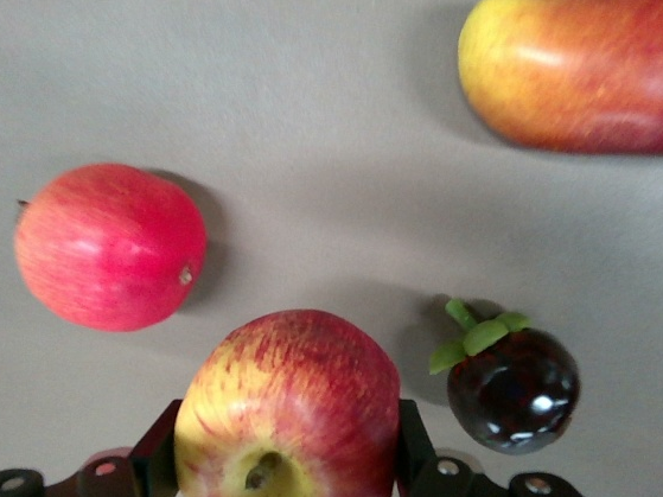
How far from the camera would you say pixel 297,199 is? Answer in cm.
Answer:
23.8 cm.
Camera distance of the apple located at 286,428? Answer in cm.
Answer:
11.3 cm.
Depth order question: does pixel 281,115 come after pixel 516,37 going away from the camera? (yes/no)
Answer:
Yes.
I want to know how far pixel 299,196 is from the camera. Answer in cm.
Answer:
23.8 cm.
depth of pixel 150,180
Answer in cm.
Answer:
20.4 cm.
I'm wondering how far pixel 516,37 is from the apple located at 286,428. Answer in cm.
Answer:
16.0 cm.
